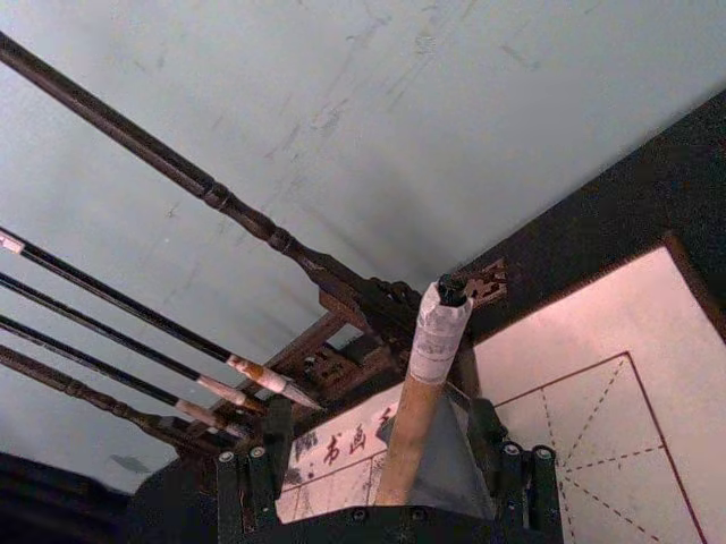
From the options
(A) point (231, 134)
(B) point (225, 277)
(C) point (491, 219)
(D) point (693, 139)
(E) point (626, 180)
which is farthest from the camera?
(B) point (225, 277)

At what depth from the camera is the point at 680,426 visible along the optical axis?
19.1cm

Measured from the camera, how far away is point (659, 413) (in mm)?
201

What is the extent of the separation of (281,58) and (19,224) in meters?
0.317

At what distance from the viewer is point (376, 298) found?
10.63 inches

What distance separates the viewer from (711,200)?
0.784ft

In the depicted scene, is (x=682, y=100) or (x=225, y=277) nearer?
(x=682, y=100)

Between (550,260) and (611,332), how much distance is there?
81mm

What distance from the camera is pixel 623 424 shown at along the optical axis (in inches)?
8.28

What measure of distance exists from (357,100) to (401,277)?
0.559ft

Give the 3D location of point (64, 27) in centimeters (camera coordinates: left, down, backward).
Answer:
(19.4, -16.0, -29.0)

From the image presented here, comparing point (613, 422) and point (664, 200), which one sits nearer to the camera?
point (613, 422)

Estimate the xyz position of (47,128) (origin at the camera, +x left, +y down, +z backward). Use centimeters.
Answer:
(24.5, -11.3, -34.6)

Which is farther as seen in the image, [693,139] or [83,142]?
[83,142]

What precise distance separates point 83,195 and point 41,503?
75.7cm

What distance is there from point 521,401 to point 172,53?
1.033 feet

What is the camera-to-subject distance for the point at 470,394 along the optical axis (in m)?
0.287

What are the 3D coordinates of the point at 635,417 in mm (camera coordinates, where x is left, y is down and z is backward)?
(-129, 68, -207)

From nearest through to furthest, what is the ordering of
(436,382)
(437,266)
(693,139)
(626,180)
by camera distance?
(436,382) → (693,139) → (626,180) → (437,266)

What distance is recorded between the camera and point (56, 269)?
25.9 cm

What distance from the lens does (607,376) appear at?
229 mm

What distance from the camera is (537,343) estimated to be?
27.7 cm

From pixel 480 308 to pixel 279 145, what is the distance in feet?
0.644
